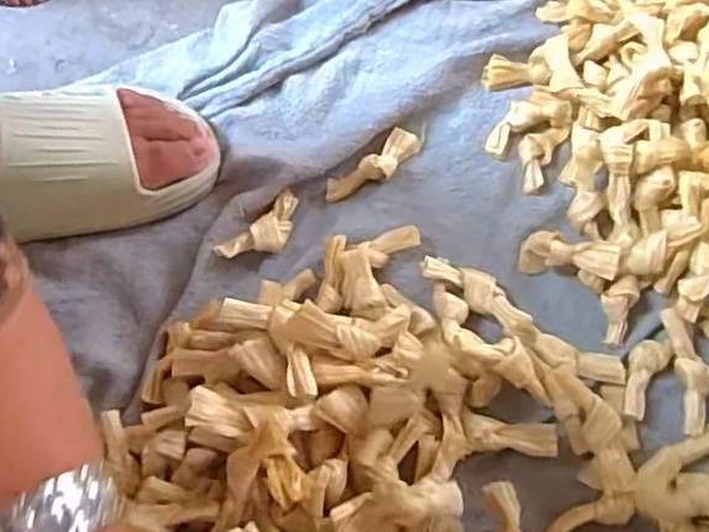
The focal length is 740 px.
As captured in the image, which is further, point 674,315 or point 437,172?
point 437,172

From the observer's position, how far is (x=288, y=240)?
1.650 feet

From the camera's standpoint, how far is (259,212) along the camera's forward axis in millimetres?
492

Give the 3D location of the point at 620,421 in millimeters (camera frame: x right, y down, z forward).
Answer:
(157, 92, 427)

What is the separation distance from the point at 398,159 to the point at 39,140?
0.230m

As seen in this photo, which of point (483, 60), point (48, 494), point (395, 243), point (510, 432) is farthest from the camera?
point (483, 60)

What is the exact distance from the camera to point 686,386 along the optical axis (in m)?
0.440

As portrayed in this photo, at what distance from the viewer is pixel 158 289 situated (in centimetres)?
48.3

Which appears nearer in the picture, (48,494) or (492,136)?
(48,494)

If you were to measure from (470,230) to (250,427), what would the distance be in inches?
7.99

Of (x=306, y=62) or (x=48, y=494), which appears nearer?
(x=48, y=494)

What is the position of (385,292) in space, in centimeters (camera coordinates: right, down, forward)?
(2.0, 1.7, 47.0)

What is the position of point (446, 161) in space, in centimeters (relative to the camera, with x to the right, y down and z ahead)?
(6.5, -7.4, 52.0)

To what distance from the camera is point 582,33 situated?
52.8cm

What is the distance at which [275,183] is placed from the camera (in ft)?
1.620

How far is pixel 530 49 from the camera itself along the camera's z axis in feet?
1.786

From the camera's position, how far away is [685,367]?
0.442 metres

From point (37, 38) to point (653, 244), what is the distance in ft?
1.554

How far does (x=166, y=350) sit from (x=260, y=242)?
9.0 centimetres

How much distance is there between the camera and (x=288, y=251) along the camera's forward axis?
1.641 ft

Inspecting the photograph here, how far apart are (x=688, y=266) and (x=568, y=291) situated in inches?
3.00

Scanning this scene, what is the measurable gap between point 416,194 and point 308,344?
147 mm

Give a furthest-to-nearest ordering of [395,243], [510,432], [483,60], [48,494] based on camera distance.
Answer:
[483,60] → [395,243] → [510,432] → [48,494]
